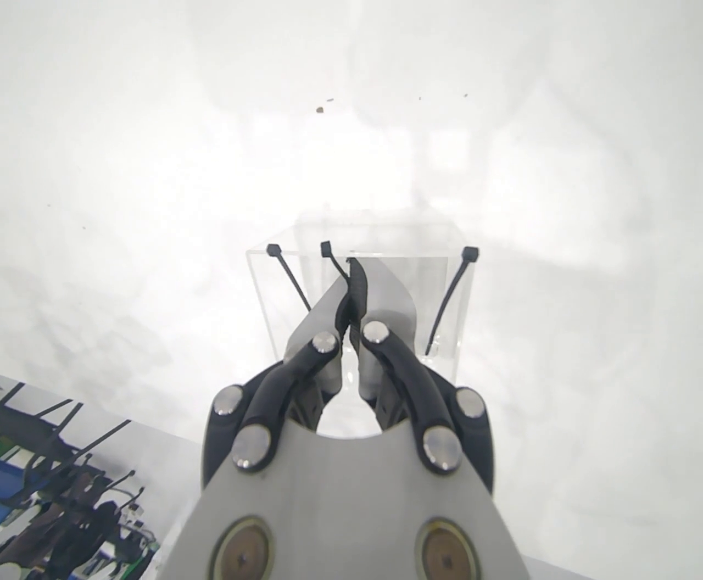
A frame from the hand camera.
### Where along the depth axis is the point at column 250, row 55, counting from the camera? (in inches) Roughly is fine.
4

### what is distance of the point at column 129, row 53 to the camera
(in inches) Roughly is fine.
4

### Which of the point at column 256, row 548 and the point at column 554, row 512 is at the front, depth-wise?
point at column 256, row 548

### How far would I have to move to get from the point at column 377, row 311 to the point at column 256, row 548 in a straight line? (in inches) Roughly is fine.
3

### Check: the point at column 377, row 311 nearer than 7 inches to camera? (Y/N)
Y

